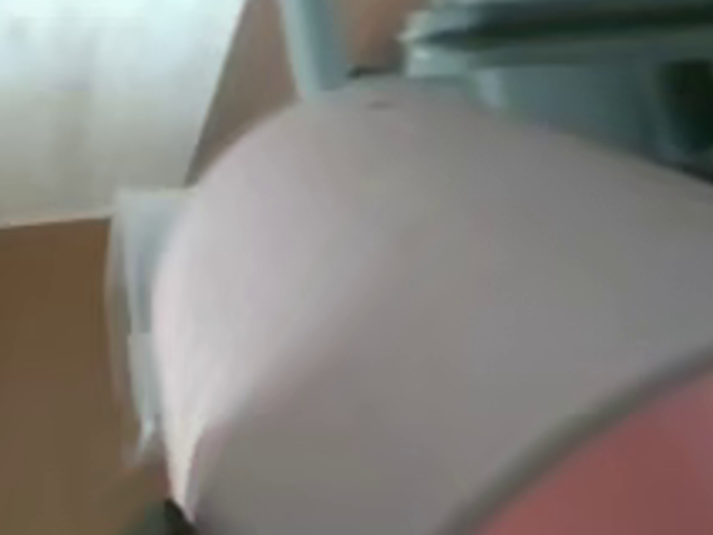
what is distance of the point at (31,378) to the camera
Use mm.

Approximately 1221 millimetres

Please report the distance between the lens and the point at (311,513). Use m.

Approximately 0.079 metres

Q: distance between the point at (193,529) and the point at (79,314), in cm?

Approximately 120.5 centimetres

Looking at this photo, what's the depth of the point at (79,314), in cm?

Approximately 125.5 centimetres

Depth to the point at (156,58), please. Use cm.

Approximately 88.6 centimetres

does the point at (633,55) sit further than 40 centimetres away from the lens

No

